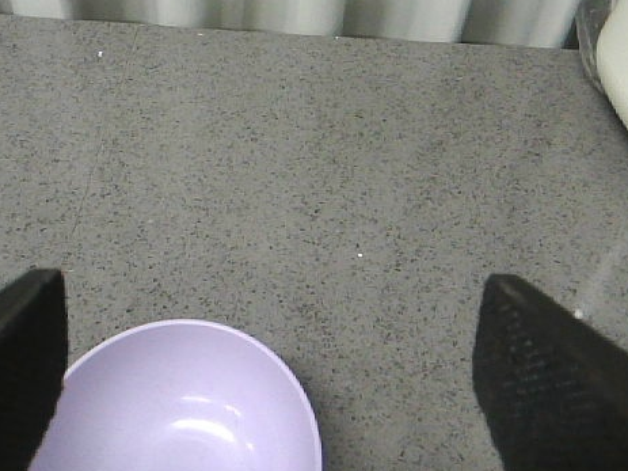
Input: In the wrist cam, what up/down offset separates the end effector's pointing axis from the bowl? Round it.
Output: down: 0.19 metres
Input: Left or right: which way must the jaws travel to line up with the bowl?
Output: left
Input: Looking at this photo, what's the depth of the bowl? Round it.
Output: 0.36 metres
